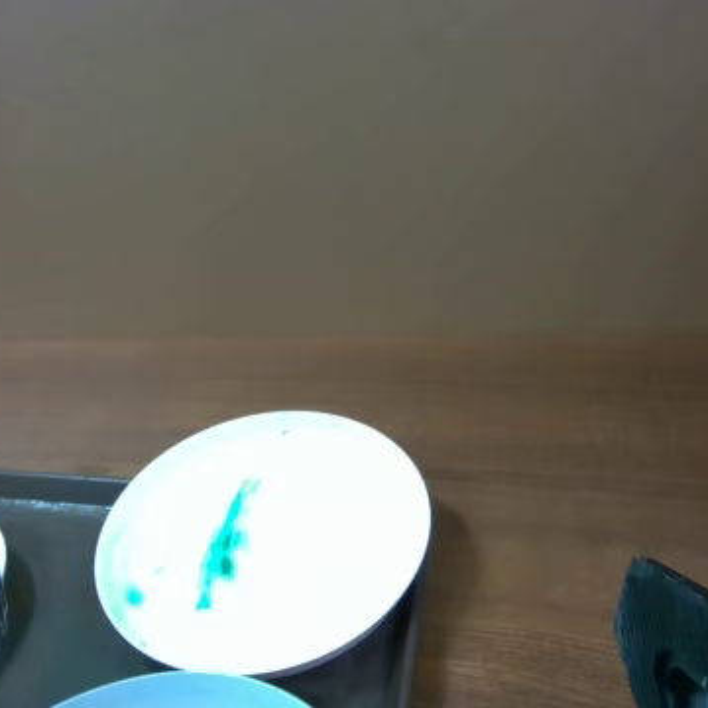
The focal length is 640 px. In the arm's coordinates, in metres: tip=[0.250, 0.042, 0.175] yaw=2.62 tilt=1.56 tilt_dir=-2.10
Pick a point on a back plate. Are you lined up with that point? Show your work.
Back plate: at (262, 535)
Where the gripper would land if it went straight down: below the picture
Error right in the picture: about -0.048 m
Error up in the picture: about 0.217 m
Picture right, in the arm's axes = (cos(yaw), sin(yaw)) = (cos(2.62), sin(2.62)) = (-0.867, 0.498)
Picture up, in the arm's axes = (-sin(yaw), cos(yaw)) = (-0.498, -0.867)
Move = error right * picture right + error up * picture up = -0.048 * (-0.867, 0.498) + 0.217 * (-0.498, -0.867) = (-0.066, -0.212) m
Goal = tip + move = (0.250, 0.042) + (-0.066, -0.212) = (0.184, -0.170) m
Distance to move = sqrt((-0.066)^2 + (-0.212)^2) = 0.222 m
Lined up (within 0.02 m)? 0.222 >= 0.02, so no
